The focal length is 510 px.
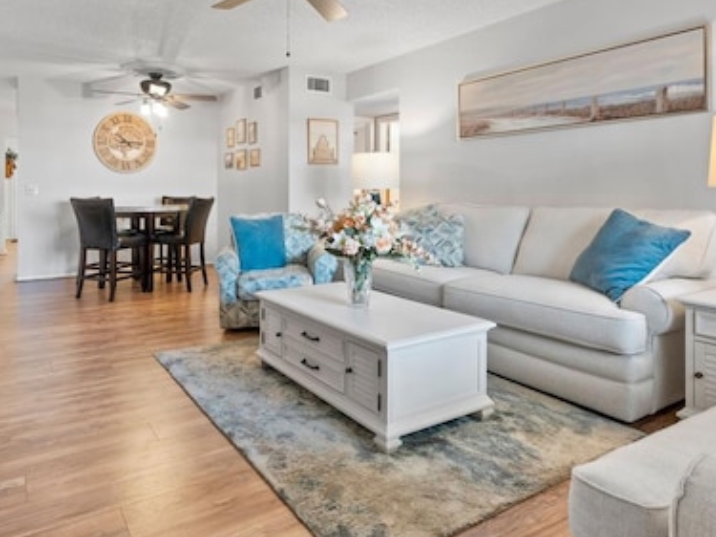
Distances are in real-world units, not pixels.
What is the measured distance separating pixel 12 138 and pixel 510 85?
820 centimetres

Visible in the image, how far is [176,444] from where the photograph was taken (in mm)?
2175

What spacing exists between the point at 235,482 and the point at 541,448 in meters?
1.26

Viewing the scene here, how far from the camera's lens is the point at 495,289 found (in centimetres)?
303

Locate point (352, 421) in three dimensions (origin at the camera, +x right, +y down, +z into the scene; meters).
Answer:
(-0.04, 0.69, 2.43)

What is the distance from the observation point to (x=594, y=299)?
107 inches

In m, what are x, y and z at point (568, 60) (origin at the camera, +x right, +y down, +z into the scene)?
(1.46, -1.48, 3.68)

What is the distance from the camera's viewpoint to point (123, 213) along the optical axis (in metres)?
5.14

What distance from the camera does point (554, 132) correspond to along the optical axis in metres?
3.86

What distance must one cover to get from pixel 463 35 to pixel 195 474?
3.99 meters

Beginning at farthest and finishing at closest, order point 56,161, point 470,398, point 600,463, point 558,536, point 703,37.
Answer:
1. point 56,161
2. point 703,37
3. point 470,398
4. point 558,536
5. point 600,463

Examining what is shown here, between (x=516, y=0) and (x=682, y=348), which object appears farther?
(x=516, y=0)

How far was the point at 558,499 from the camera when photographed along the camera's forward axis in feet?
6.48

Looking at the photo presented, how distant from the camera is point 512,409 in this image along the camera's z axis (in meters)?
2.66

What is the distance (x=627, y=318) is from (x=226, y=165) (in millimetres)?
5632

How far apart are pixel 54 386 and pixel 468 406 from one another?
7.04 ft

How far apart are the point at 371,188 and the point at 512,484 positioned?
339 cm

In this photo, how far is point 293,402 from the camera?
2605mm

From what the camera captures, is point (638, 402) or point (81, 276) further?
point (81, 276)

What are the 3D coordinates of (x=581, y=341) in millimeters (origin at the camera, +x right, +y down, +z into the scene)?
(1044, 330, 2639)

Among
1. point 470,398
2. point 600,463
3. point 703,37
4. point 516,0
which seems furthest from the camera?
point 516,0

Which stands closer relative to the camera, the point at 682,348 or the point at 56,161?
the point at 682,348

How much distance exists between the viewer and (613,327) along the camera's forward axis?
2.51 meters
